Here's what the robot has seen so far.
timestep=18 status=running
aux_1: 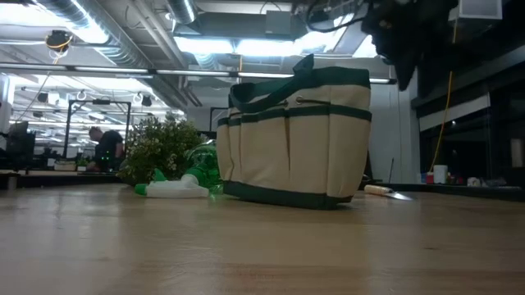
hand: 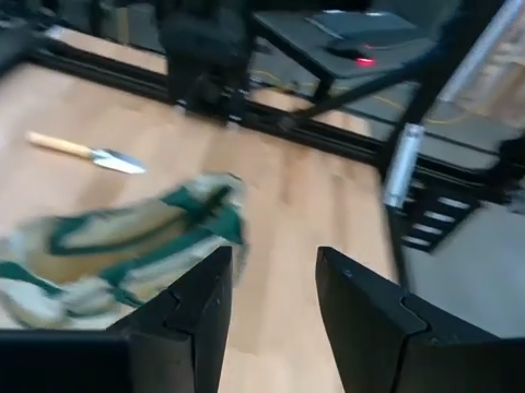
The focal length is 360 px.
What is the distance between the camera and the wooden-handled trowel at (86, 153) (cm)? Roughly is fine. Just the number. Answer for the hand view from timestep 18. 53
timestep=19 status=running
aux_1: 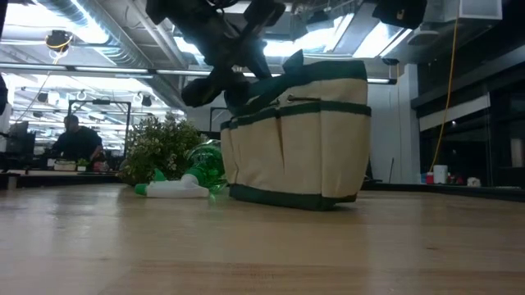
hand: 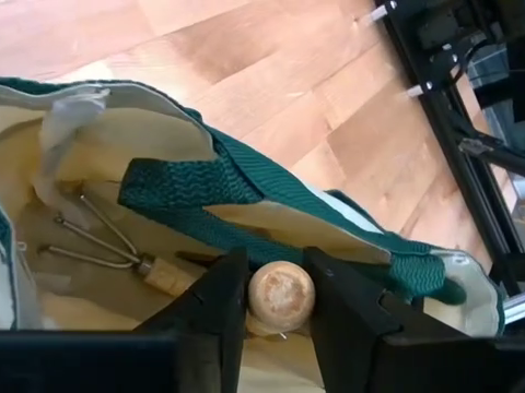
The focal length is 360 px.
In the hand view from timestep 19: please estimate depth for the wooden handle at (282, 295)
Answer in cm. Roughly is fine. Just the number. 9
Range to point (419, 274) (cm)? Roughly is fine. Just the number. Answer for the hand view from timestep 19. 14
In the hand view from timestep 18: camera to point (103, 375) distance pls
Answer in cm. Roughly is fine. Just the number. 3
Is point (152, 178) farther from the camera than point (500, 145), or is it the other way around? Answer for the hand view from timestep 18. point (500, 145)
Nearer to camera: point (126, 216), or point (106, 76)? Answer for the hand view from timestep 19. point (126, 216)
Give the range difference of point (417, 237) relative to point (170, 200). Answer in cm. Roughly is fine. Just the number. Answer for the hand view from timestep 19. 33
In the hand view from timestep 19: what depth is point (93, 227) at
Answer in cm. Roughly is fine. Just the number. 19
